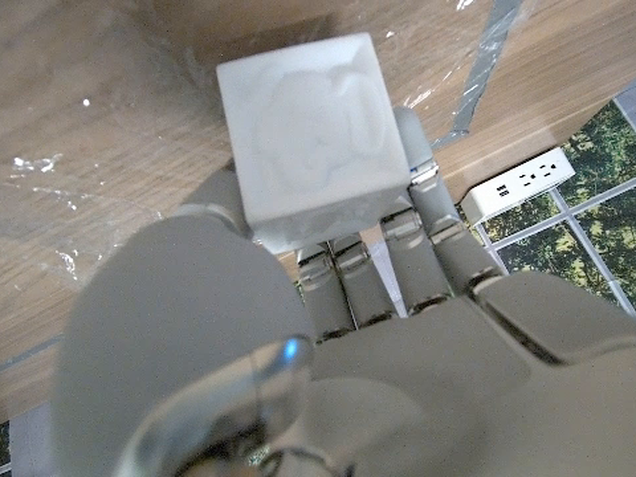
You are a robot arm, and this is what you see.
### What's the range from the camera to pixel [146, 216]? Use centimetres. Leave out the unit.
18.7

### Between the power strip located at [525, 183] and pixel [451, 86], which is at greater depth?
power strip located at [525, 183]

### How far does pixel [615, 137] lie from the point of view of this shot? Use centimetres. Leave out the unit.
42.8

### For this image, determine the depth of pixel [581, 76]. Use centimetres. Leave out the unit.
23.9

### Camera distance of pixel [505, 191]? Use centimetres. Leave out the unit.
41.2

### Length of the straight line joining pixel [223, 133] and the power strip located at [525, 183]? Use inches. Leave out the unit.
17.0

